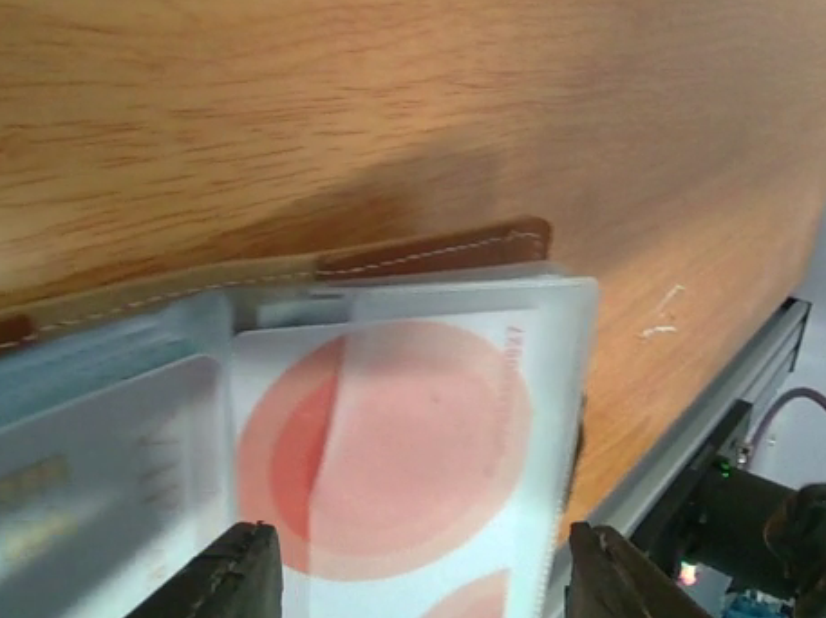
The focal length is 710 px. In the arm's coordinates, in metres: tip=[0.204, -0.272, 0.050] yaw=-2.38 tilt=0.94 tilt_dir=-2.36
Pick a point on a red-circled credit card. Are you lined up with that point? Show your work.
Red-circled credit card: pixel (391, 463)
Going straight down, the gripper lands at: (261, 473)
Error right in the picture ≈ 0.021 m
Error up in the picture ≈ -0.006 m
Picture right, in the arm's axes = (cos(yaw), sin(yaw)) = (cos(-2.38), sin(-2.38)) = (-0.724, -0.690)
Picture up, in the arm's axes = (-sin(yaw), cos(yaw)) = (0.690, -0.724)
Move = error right × picture right + error up × picture up = 0.021 × (-0.724, -0.690) + (-0.006) × (0.690, -0.724) = (-0.019, -0.010) m
Goal = tip + move = (0.204, -0.272) + (-0.019, -0.010) = (0.185, -0.282) m
Distance to move = √((-0.019)² + (-0.010)²) = 0.021 m
Lined up (within 0.02 m)? 0.021 ≥ 0.02, so no
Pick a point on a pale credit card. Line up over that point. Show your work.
Pale credit card: pixel (44, 517)
Going straight down, the gripper lands at: (261, 473)
Error right in the picture ≈ -0.033 m
Error up in the picture ≈ 0.013 m, after correcting for the viewing angle (in raw pixels, the point is below the landing spot)
Picture right, in the arm's axes = (cos(yaw), sin(yaw)) = (cos(-2.38), sin(-2.38)) = (-0.724, -0.690)
Picture up, in the arm's axes = (-sin(yaw), cos(yaw)) = (0.690, -0.724)
Move = error right × picture right + error up × picture up = -0.033 × (-0.724, -0.690) + 0.013 × (0.690, -0.724) = (0.033, 0.013) m
Goal = tip + move = (0.204, -0.272) + (0.033, 0.013) = (0.237, -0.259) m
Distance to move = √(0.033² + 0.013²) = 0.035 m
Lined up before the move (within 0.02 m)? 0.035 ≥ 0.02, so no
